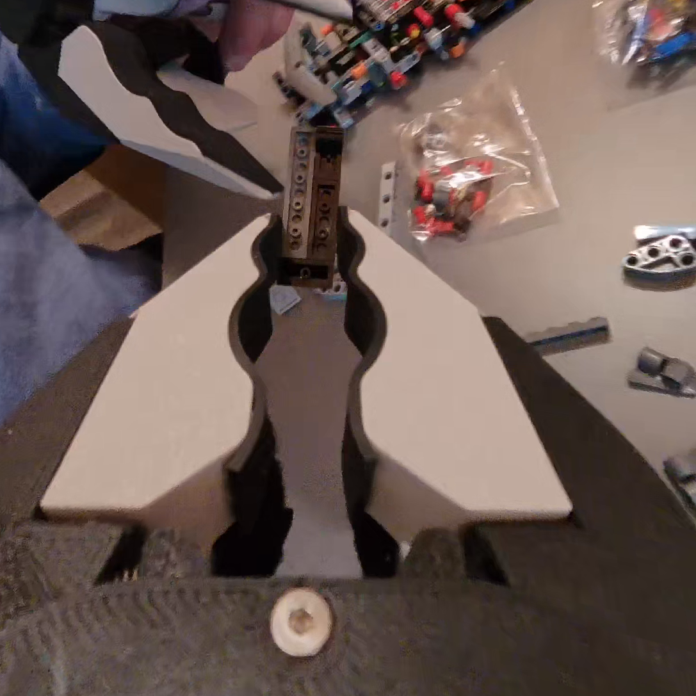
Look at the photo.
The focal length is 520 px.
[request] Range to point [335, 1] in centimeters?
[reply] 11.4
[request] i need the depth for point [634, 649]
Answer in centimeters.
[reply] 6.0
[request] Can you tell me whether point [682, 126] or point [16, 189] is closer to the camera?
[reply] point [682, 126]
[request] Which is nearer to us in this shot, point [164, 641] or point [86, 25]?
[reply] point [164, 641]
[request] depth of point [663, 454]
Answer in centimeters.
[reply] 19.9
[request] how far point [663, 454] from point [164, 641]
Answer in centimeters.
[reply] 19.4
